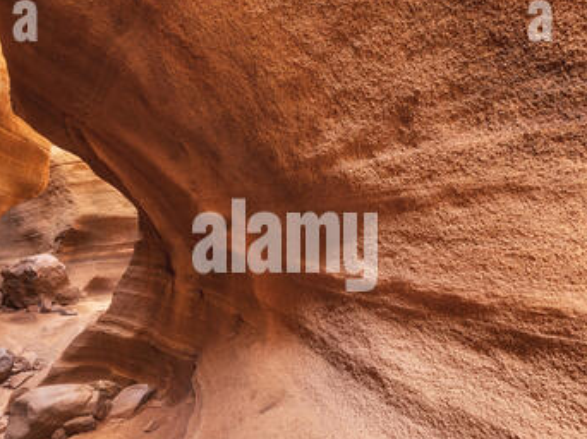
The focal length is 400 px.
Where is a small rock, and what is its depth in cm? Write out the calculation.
Position in the image: (48, 410)
Opposite edges: (6, 432), (96, 391)
Span in the image = √((96 − 6)² + (432 − 391)²) = 99 px
True span ≈ 50.3 cm
Depth = focal length × true span ÷ span in the image = 400 × 50.3 ÷ 99 = 203.2 cm
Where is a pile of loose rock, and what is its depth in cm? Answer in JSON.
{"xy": [33, 287], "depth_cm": 434.1}
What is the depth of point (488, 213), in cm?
133.9
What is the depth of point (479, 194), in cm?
134.8
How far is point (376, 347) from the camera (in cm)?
145.0
